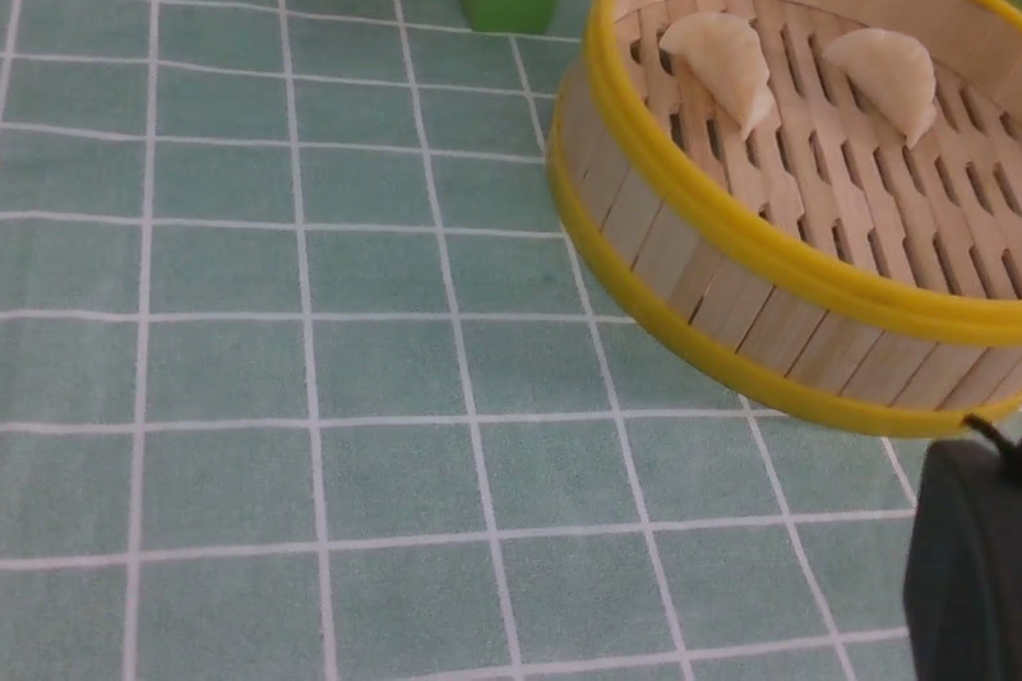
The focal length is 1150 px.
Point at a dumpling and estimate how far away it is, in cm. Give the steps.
Pixel: (886, 64)
Opposite edges: (852, 32), (934, 116)
Span in pixels = √((934 - 852)² + (116 - 32)²) = 117 px
True span ≈ 5.0 cm
Depth = focal length × true span / span in pixels = 1150 × 5.0 / 117 = 49.1 cm
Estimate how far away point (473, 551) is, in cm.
33.1
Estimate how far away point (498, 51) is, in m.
0.494
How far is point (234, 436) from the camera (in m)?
0.335
